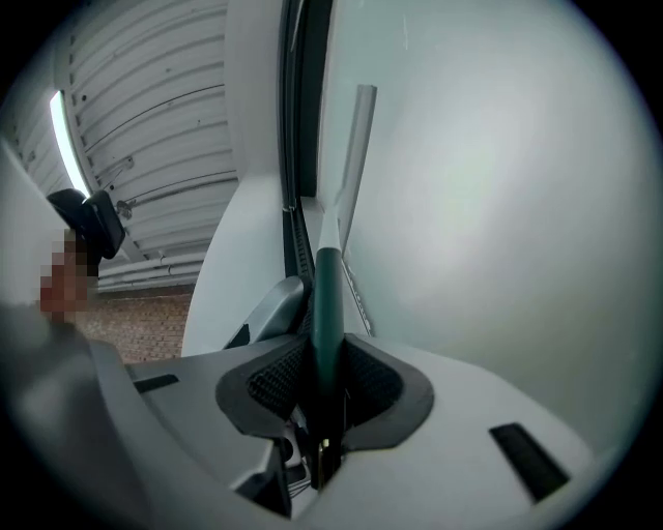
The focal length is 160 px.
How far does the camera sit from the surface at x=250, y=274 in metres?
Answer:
The estimated depth of the surface at x=250, y=274 from the camera is 0.369 meters.
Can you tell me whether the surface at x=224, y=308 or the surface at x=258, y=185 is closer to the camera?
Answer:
Weighing the surface at x=224, y=308 against the surface at x=258, y=185 for camera distance, the nearer is the surface at x=224, y=308.
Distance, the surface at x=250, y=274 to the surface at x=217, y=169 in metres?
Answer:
Measured in 3D, the distance from the surface at x=250, y=274 to the surface at x=217, y=169 is 1.355 meters.
